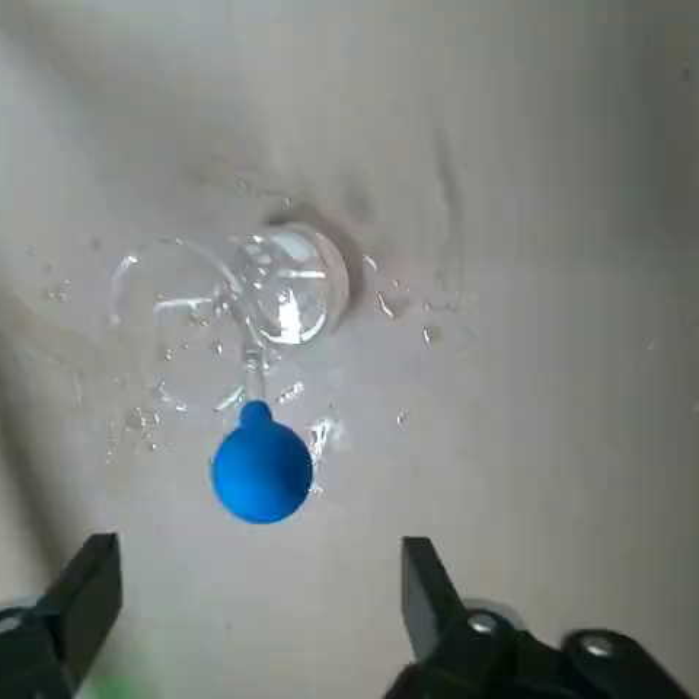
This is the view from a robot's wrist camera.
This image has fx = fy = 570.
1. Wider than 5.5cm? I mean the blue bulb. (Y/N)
N
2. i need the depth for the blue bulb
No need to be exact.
roughly 17cm
